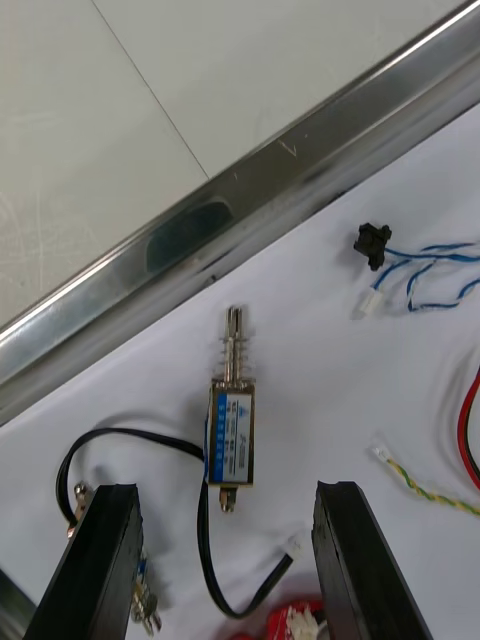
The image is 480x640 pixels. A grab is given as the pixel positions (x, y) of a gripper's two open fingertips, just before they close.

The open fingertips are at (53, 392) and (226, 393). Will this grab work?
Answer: No

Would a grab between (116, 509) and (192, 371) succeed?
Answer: No

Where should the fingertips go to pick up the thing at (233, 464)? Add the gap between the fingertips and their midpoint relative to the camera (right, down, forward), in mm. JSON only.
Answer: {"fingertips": [[172, 415], [285, 416]], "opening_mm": 37, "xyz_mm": [0, 34, 128]}

